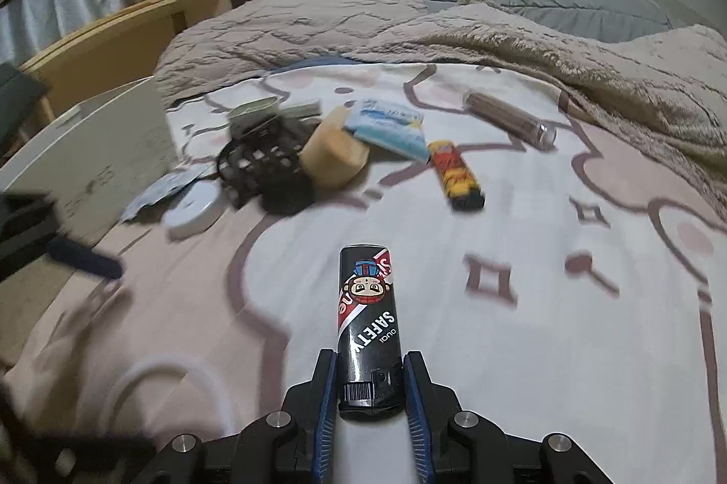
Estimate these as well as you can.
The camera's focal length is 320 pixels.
Operator: the black lighter located at [368, 316], width
Use m.
Robot: Best guess: 0.024 m.
Operator: How far is the black lighter located at [368, 316] from where the picture was taken? Use m.
Robot: It's roughly 0.127 m from the lens.
